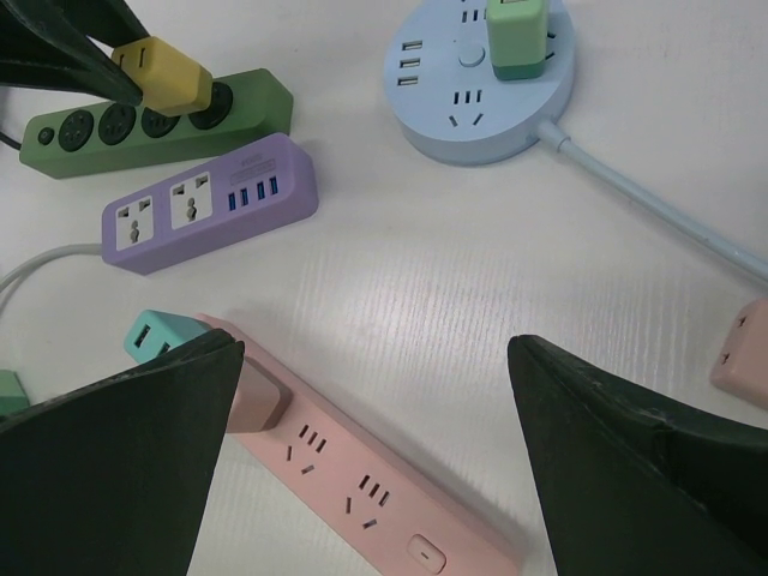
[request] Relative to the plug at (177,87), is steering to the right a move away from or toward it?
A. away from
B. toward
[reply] A.
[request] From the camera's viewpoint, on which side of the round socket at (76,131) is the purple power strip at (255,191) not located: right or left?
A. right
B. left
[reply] B.
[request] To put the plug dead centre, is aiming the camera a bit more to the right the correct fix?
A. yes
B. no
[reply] B.
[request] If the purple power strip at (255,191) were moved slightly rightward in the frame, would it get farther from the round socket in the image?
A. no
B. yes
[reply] B.
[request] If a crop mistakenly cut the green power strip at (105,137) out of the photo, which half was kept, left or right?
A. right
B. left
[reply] A.
